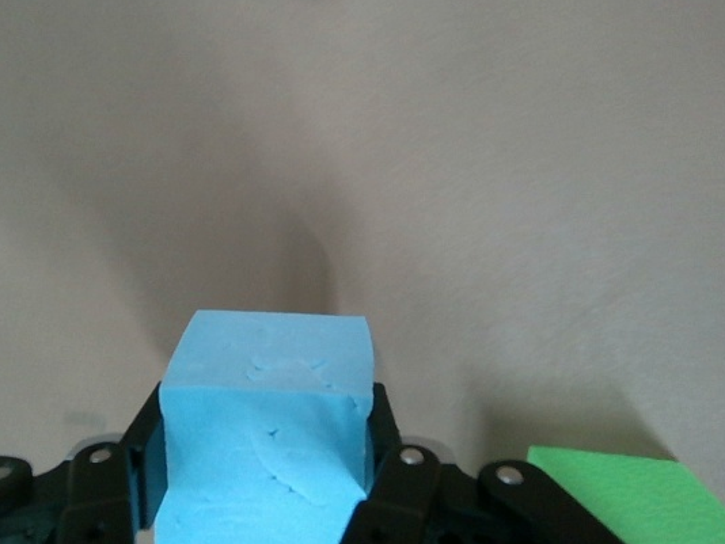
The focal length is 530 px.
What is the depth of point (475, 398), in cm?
21.9
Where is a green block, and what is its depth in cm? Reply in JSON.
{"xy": [653, 502], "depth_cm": 18.9}
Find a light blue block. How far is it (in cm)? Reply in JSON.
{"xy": [266, 394], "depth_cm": 13.3}
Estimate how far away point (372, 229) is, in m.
0.21
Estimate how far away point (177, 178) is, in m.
0.22
